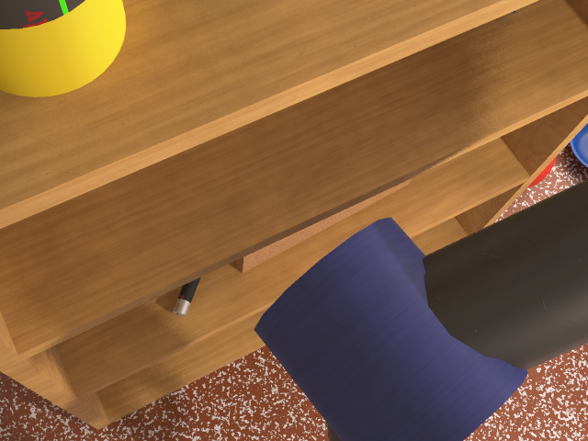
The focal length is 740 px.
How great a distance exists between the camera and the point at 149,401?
0.70 metres

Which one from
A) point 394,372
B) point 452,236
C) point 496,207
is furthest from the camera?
point 452,236

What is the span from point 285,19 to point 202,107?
0.05 m

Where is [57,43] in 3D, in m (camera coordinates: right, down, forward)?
(-0.076, -0.057, 0.236)

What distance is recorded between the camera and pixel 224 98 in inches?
10.47

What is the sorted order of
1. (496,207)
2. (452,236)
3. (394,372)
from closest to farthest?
(394,372) < (496,207) < (452,236)

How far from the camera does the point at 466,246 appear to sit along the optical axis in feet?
1.19

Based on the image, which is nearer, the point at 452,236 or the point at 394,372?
the point at 394,372

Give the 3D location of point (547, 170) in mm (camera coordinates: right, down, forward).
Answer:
(263, -52, 776)

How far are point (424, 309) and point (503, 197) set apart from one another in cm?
37.4

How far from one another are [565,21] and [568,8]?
0.01 metres

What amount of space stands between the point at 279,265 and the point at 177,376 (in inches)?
7.64

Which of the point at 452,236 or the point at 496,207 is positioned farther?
the point at 452,236

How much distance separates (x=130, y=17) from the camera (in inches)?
10.83

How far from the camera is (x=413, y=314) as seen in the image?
342 millimetres

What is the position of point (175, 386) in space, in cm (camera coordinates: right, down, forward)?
(-11.2, 15.8, 70.4)

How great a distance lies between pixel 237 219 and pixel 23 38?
21.0cm

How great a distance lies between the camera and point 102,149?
0.836 feet

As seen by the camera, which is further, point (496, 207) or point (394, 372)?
point (496, 207)

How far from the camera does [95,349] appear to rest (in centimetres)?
55.0

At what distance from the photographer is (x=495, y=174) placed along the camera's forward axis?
631mm

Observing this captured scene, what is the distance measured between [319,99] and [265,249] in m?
0.14

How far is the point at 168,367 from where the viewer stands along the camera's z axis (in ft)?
2.33
